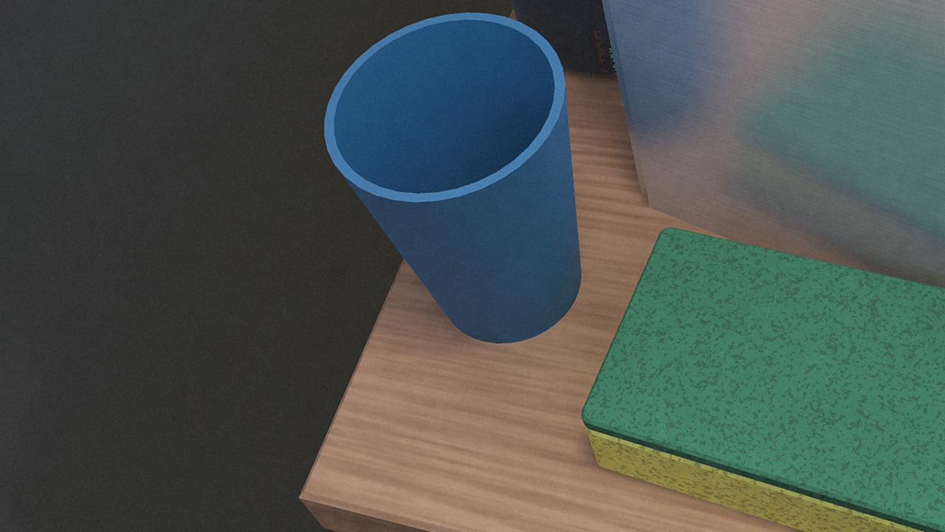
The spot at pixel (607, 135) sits 466 millimetres from the camera.
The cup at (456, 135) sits 415 millimetres from the camera.
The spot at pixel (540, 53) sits 368 millimetres from the camera.
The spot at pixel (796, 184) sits 378 millimetres from the camera.
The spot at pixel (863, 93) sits 328 millimetres from the camera.
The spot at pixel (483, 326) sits 414 millimetres from the camera.
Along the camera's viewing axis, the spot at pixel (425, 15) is 945 millimetres out.
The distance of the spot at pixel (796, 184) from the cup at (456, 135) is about 113 millimetres.
